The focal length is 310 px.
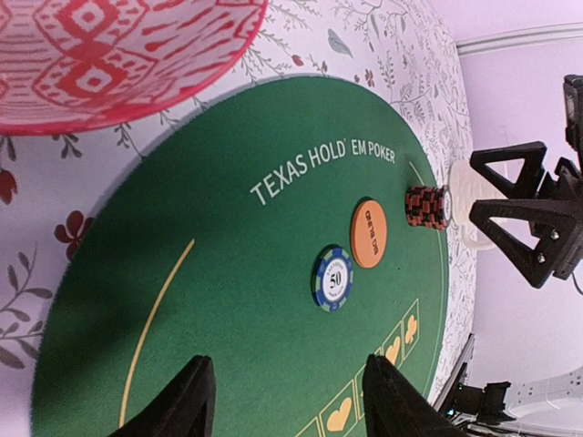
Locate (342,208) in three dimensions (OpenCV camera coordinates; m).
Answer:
(0.035, -0.003, 0.198)

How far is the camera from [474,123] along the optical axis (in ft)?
2.078

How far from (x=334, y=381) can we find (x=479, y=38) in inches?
30.15

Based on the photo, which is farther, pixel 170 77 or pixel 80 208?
pixel 80 208

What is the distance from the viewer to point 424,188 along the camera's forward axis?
27.0 centimetres

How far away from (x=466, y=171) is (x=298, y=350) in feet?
1.190

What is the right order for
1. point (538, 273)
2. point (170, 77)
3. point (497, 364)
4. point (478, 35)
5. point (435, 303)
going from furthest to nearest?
point (497, 364), point (478, 35), point (435, 303), point (538, 273), point (170, 77)

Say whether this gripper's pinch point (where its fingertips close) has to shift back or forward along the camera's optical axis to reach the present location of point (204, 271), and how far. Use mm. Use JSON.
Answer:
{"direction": "forward", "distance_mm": 30}

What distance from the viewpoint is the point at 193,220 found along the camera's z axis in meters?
0.121

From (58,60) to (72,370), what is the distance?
105 mm

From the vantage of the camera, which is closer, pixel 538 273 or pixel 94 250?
pixel 94 250

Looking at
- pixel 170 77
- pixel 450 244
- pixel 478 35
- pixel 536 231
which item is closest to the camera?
pixel 170 77

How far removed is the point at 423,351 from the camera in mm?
335

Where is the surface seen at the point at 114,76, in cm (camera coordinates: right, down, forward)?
(-5.4, -4.2, 7.9)

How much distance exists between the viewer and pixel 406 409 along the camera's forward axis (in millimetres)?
60

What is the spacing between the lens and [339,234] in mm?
194

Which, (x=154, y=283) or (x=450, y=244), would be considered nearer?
(x=154, y=283)

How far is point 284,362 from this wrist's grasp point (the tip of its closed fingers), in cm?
7.1

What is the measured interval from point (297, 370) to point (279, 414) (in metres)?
0.029

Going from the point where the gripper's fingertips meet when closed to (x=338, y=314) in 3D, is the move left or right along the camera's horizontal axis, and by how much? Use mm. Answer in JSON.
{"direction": "right", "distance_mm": 32}

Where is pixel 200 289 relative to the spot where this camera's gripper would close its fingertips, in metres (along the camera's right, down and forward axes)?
(-0.037, -0.021, 0.029)

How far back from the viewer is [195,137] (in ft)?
0.398

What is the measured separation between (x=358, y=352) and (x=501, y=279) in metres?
0.621

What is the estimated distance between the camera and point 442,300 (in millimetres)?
383

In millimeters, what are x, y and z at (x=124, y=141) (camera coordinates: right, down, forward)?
(-60, -27, 101)

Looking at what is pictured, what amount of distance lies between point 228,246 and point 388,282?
0.166m

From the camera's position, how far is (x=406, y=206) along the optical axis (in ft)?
0.903
